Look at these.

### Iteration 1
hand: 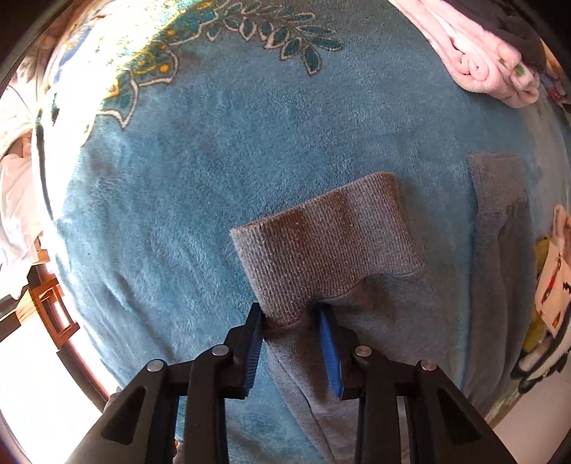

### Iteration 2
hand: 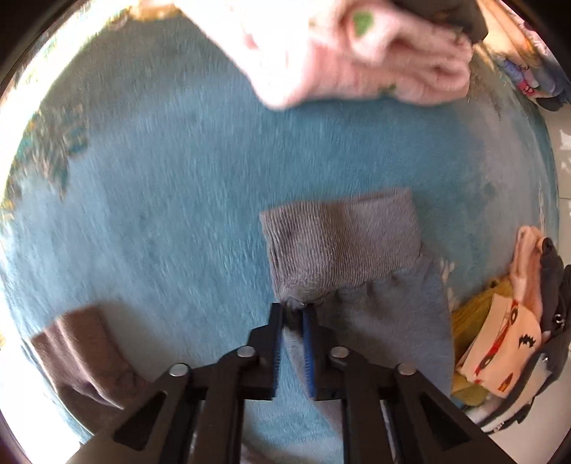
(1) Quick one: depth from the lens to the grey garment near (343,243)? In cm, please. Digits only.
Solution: 12.6
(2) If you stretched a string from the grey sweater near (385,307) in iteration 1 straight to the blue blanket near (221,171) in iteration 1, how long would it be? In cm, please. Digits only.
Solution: 15.9
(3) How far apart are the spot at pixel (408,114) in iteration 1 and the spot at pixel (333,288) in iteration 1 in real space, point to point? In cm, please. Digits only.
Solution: 15.4
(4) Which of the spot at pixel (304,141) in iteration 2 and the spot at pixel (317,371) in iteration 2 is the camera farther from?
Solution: spot at pixel (304,141) in iteration 2
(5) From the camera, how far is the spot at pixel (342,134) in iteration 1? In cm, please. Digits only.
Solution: 13.7
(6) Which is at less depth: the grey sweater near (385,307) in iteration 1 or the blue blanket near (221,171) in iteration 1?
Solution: blue blanket
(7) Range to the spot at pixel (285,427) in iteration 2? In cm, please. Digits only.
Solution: 17.1
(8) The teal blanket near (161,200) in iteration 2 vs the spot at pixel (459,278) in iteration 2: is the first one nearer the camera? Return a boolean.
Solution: true
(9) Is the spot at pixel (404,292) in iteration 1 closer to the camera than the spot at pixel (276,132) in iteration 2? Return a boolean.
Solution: false
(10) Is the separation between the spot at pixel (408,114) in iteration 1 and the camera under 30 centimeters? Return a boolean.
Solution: true
